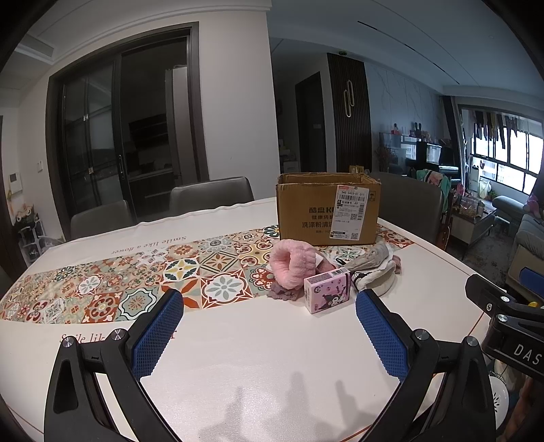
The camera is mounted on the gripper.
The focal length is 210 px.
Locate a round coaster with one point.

no round coaster in view

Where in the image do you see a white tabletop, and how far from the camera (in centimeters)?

(258, 347), 25.0 cm

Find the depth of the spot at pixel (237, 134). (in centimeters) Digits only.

149.4

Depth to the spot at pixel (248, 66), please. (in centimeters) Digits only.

128.4

